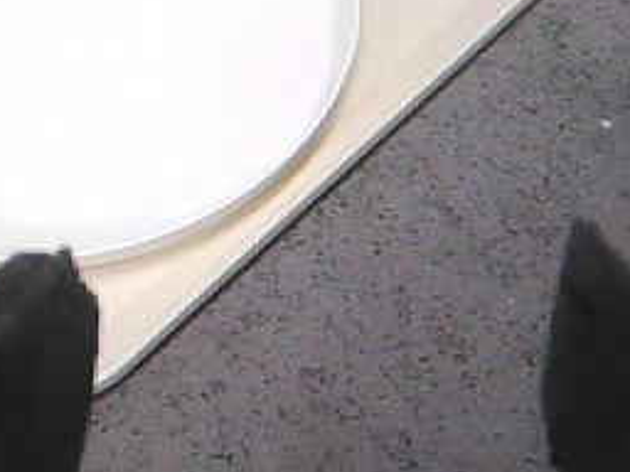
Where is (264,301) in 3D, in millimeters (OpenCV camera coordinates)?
(-14, 18, 351)

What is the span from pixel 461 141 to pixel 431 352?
0.07m

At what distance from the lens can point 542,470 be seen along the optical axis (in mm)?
321

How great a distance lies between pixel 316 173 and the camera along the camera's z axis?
0.37 m

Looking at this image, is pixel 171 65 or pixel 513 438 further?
pixel 171 65

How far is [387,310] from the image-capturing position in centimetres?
34.8

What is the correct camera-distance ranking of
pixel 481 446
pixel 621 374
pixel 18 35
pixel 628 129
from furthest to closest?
pixel 18 35, pixel 628 129, pixel 481 446, pixel 621 374

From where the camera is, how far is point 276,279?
354 millimetres

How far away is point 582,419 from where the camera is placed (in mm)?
116

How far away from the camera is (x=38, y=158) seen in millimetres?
374

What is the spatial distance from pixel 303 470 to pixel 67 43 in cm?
16.5

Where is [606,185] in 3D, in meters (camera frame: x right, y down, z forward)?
(0.088, -0.015, 0.366)

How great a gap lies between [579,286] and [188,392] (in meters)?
0.23

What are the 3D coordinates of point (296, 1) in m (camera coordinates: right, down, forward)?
(-0.006, -0.078, 0.398)

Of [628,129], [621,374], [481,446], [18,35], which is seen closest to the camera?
[621,374]

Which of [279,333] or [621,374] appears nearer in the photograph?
[621,374]

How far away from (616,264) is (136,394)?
24.2 cm

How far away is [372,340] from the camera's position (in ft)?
1.12

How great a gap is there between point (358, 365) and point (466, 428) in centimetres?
3.4

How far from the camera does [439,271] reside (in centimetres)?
35.3

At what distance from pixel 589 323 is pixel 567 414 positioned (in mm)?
12

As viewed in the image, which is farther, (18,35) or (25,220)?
(18,35)

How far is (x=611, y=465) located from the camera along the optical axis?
0.351 ft
